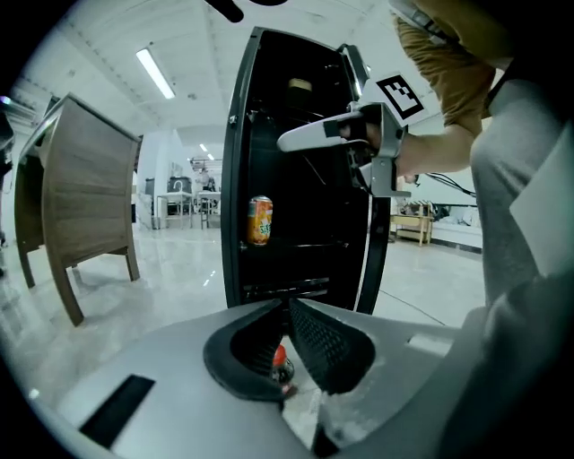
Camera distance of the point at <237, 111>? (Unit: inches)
9.2

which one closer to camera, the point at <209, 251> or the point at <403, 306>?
point at <403, 306>

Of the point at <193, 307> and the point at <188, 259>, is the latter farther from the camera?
Yep

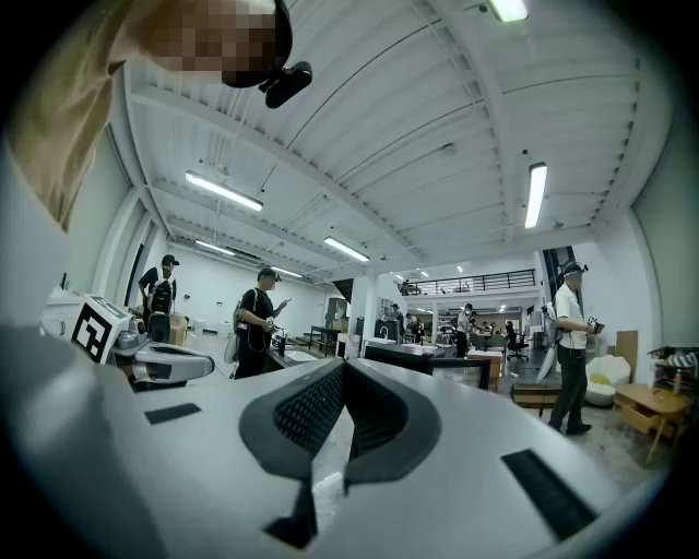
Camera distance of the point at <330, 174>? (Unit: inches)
75.4

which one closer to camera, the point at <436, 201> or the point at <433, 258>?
point at <436, 201>

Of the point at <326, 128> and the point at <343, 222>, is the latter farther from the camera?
Yep

